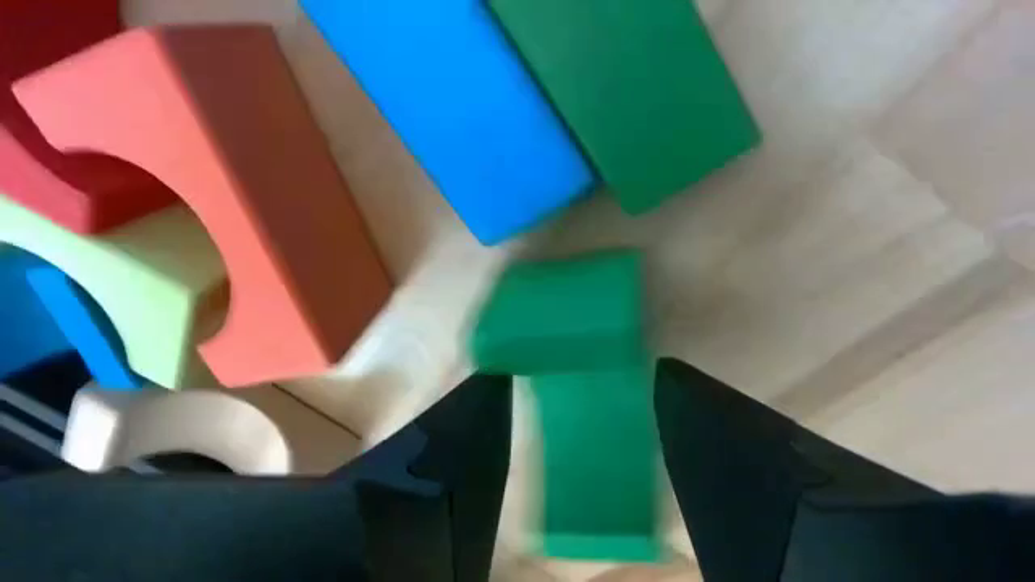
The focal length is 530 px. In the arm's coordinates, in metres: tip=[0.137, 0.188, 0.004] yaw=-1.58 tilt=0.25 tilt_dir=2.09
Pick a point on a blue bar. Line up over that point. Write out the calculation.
Blue bar: at (448, 105)
Where the gripper would land: (578, 353)
Offset right in the image ≈ -0.020 m
Offset up in the image ≈ 0.057 m
Image right, in the arm's axes = (cos(yaw), sin(yaw)) = (cos(-1.58), sin(-1.58)) = (-0.009, -1.000)
Image up, in the arm's axes = (-sin(yaw), cos(yaw)) = (1.000, -0.009)
Move = offset right · image right + offset up · image up = -0.020 · (-0.009, -1.000) + 0.057 · (1.000, -0.009) = (0.057, 0.019) m
New position = tip + move = (0.137, 0.188) + (0.057, 0.019) = (0.194, 0.207) m
Length of the move = √(0.057² + 0.019²) = 0.060 m
Lined up to begin with (within 0.02 m)? 0.060 ≥ 0.02, so no
